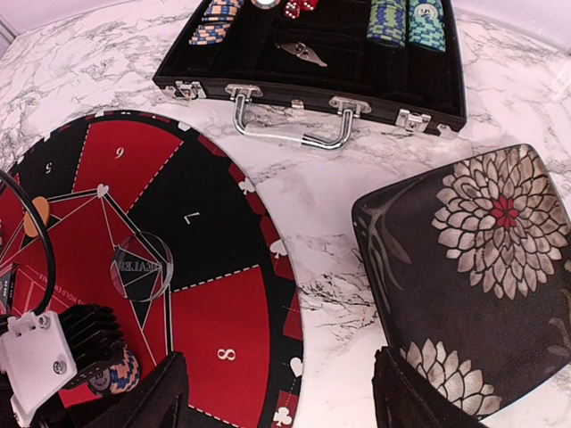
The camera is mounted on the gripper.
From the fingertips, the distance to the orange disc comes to 34.2 cm.
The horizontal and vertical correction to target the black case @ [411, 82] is 12.1 cm to the right and 8.6 cm up.
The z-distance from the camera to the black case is 24.5 cm.
